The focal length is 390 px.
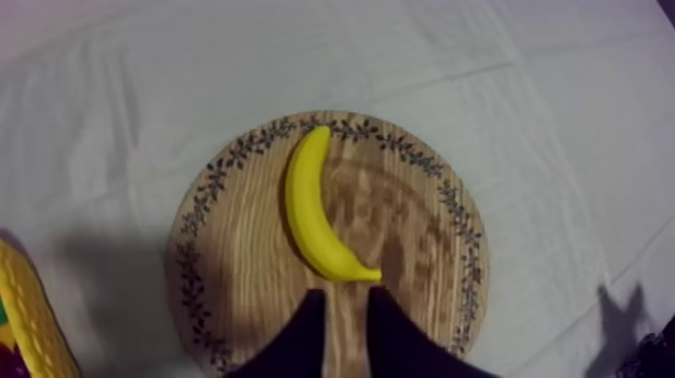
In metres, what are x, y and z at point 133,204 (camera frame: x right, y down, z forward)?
(-0.206, 0.012, 0.355)

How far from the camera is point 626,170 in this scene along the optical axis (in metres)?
0.478

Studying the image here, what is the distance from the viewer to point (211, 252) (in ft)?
1.154

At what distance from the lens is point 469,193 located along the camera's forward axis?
419mm

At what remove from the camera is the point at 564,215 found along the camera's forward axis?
43.6cm

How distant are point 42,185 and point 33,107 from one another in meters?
0.102

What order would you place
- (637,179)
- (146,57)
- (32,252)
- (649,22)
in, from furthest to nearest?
1. (649,22)
2. (637,179)
3. (146,57)
4. (32,252)

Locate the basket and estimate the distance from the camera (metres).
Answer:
(26, 311), 0.236 metres

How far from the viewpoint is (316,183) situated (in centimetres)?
36.9

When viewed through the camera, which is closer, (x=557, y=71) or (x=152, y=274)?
(x=152, y=274)

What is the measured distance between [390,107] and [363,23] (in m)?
0.123

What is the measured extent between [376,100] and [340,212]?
0.139 meters

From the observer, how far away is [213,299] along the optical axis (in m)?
0.344

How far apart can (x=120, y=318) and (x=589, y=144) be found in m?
0.627

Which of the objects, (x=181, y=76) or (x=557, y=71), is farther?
(x=557, y=71)

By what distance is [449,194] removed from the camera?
40.2cm

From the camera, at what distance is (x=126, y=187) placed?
357mm

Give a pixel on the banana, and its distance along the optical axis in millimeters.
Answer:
[314, 216], 357 millimeters

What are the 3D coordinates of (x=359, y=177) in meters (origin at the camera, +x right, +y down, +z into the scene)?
(0.022, -0.015, 0.399)
